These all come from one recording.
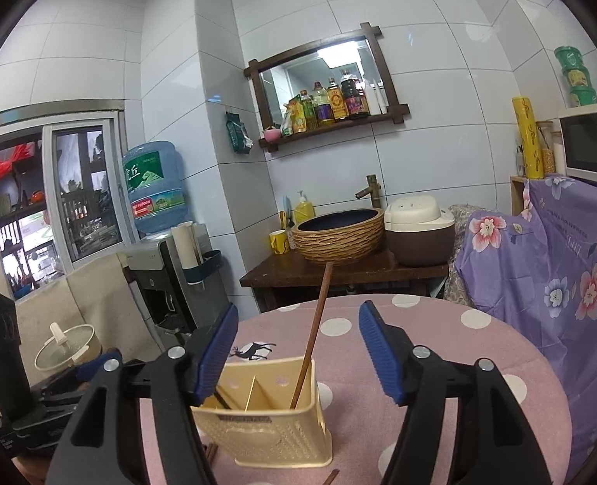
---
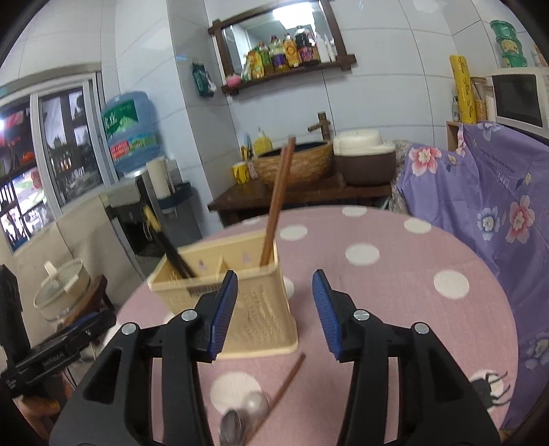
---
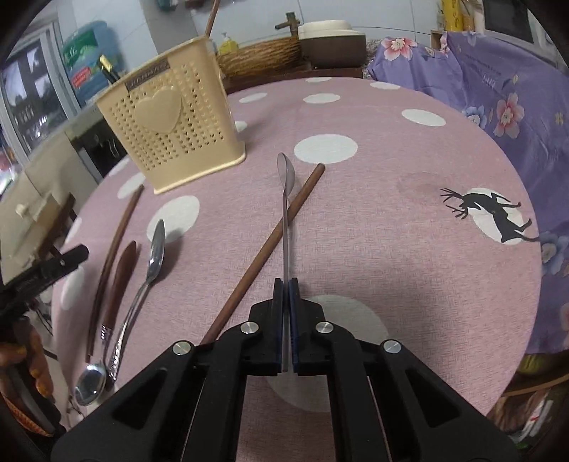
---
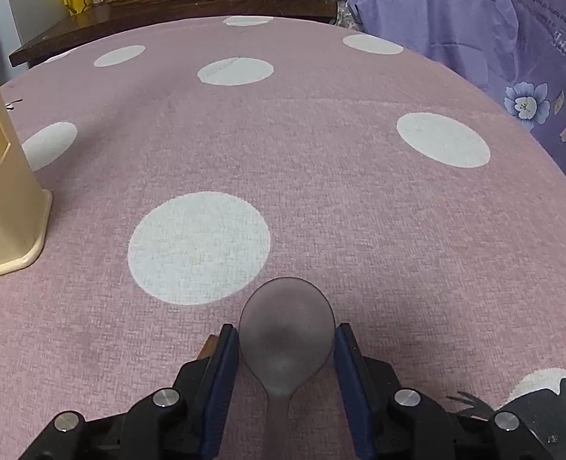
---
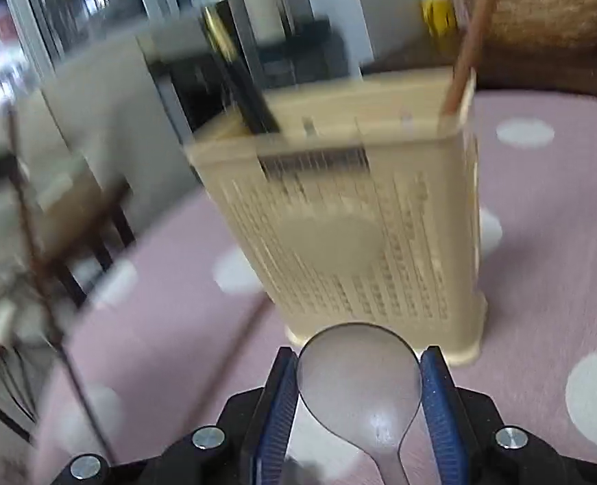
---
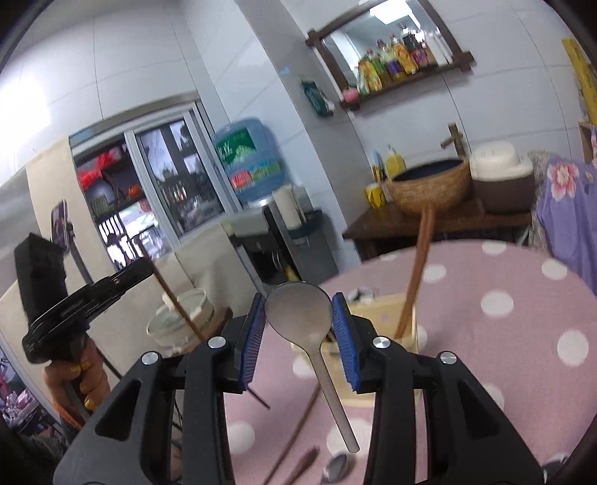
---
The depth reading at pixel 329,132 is 1026 millimeters.
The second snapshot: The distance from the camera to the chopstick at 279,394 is 190 millimeters.
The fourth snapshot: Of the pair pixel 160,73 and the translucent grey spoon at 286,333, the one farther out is pixel 160,73.
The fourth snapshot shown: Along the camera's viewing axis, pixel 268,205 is 176 millimeters out.
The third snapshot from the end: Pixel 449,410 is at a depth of 106 millimeters.
